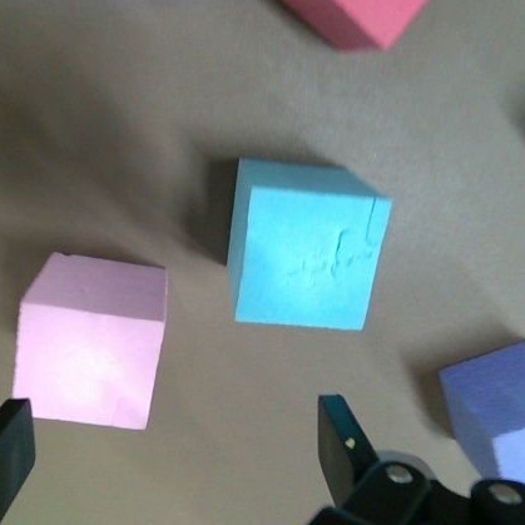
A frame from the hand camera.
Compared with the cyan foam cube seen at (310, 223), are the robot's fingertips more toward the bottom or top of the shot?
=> Bottom
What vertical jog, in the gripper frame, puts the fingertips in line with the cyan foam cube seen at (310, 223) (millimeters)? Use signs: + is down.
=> -56
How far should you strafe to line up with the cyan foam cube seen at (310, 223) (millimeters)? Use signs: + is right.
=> 53
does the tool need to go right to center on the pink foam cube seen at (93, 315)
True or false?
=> False
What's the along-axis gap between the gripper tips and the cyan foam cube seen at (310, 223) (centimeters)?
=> 4.4
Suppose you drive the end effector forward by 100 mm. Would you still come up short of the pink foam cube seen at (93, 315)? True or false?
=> False
